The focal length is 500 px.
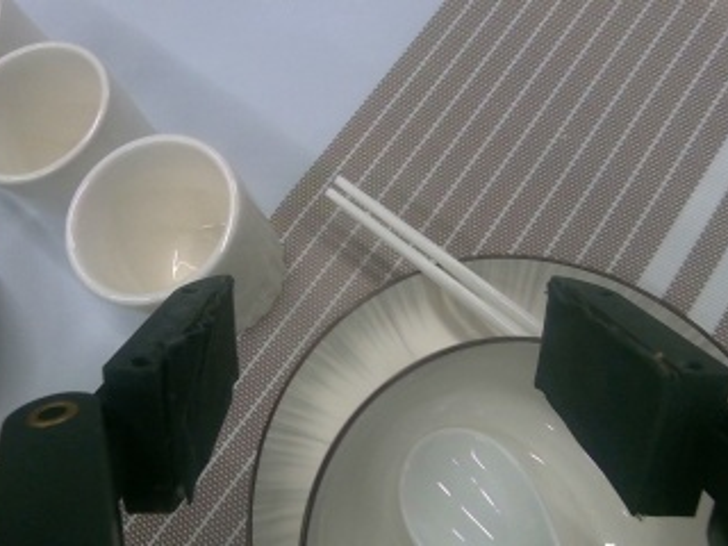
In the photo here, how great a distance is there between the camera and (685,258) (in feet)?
0.707

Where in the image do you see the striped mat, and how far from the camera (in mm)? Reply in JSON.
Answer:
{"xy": [599, 146], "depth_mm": 233}

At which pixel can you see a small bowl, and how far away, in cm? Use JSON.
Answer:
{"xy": [453, 453], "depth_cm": 16.8}

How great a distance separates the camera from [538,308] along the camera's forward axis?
0.653 ft

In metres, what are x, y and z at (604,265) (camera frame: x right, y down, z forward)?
(0.103, -0.003, 0.217)

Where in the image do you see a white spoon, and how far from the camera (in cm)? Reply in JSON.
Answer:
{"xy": [472, 497], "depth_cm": 16.3}

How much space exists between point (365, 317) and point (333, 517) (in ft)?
0.240

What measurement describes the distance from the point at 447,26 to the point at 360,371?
0.609 feet

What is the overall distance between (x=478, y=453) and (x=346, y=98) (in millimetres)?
178

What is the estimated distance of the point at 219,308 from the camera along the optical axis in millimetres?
85

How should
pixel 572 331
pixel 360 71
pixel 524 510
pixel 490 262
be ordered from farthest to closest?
pixel 360 71 → pixel 490 262 → pixel 524 510 → pixel 572 331

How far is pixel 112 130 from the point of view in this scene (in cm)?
18.5

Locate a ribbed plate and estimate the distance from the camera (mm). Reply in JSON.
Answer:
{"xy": [362, 342], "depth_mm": 193}

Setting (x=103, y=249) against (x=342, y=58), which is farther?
(x=342, y=58)

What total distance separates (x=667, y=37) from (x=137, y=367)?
28.6 centimetres

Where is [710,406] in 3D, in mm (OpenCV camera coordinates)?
(47, 18, 68)

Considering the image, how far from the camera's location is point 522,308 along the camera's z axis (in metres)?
0.198

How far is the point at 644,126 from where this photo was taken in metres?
0.235

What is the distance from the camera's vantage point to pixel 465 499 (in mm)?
163

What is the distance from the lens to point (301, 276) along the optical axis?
0.226 metres

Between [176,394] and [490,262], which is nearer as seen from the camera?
[176,394]
